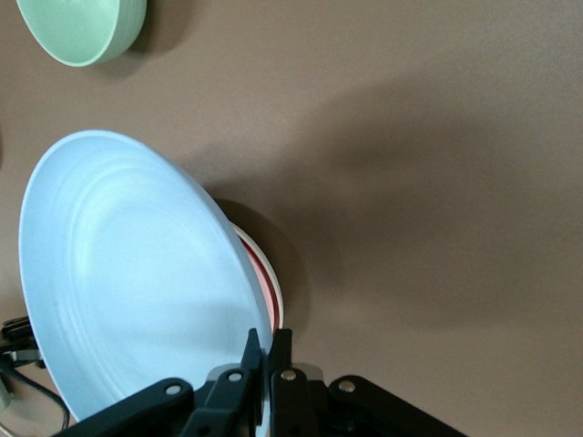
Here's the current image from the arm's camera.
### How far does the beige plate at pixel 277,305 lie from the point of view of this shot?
33.0 cm

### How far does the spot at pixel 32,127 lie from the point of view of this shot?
44.0 cm

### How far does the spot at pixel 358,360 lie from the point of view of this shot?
34.5 cm

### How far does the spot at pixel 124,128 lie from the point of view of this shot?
37.7 cm

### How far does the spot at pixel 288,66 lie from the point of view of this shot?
28.4 cm

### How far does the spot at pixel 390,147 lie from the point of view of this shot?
26.9 cm

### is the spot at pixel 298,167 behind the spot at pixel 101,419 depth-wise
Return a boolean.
true

